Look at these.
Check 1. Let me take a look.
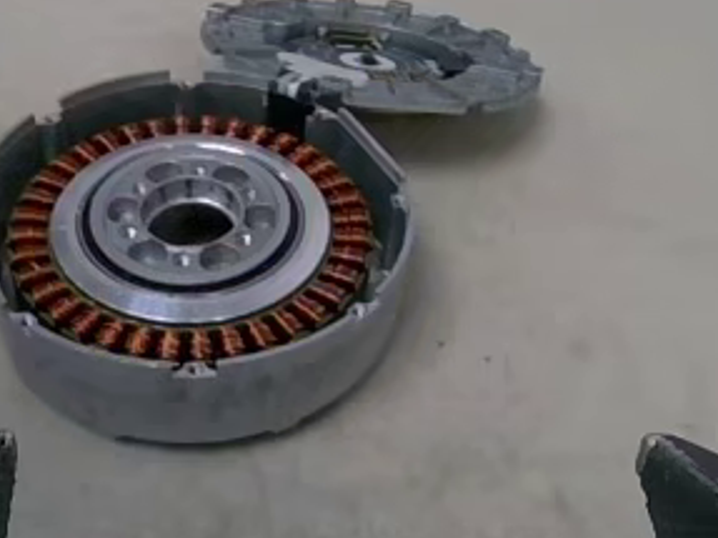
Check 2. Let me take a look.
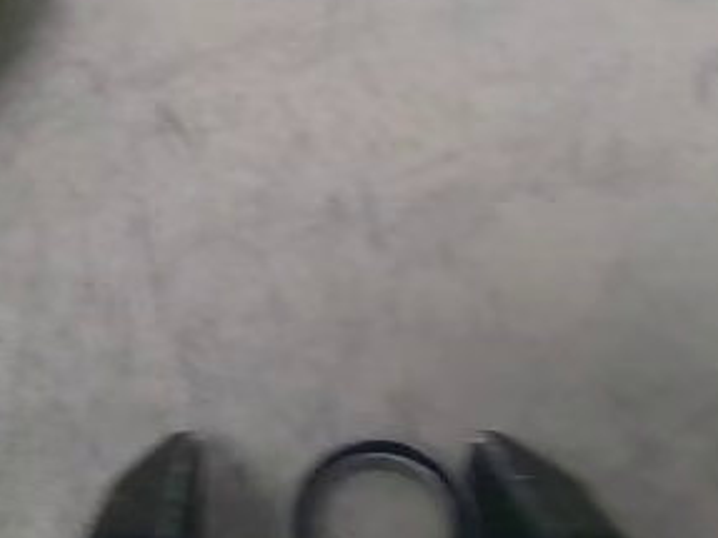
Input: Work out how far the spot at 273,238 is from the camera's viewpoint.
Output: I'd estimate 126 millimeters.
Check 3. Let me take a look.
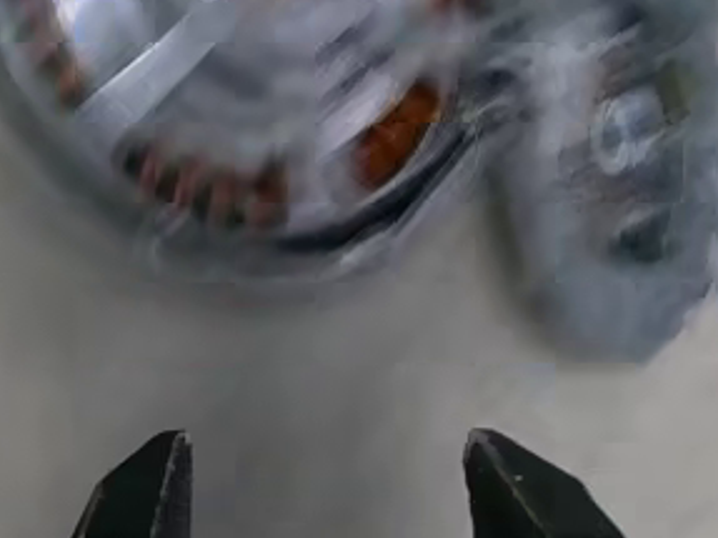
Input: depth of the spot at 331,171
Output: 141 millimeters from the camera.
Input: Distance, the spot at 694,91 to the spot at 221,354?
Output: I get 103 millimeters.
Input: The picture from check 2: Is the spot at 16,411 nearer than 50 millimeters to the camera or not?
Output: No
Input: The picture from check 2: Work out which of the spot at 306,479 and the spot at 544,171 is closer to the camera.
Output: I'd say the spot at 306,479.
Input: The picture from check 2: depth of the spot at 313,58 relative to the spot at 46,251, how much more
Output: Looks like 22 millimeters.
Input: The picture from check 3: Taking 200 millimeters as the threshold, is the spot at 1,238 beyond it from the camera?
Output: No
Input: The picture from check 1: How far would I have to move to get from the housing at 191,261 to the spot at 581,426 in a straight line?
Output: Estimated: 80 millimeters.
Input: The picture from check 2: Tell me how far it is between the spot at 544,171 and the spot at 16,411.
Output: They're about 73 millimeters apart.
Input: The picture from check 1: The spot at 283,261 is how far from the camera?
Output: Close to 187 millimeters.
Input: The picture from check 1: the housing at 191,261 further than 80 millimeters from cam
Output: Yes
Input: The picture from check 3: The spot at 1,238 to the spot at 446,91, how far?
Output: Around 71 millimeters, point to point.
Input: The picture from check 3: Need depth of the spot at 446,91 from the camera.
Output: The depth is 155 millimeters.
